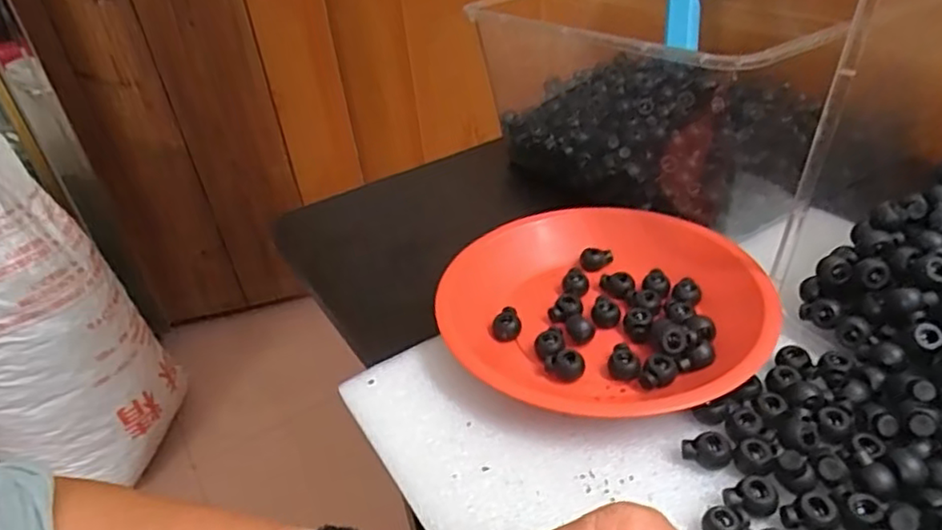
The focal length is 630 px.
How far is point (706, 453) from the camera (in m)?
0.300
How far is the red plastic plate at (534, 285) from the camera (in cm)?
40.2
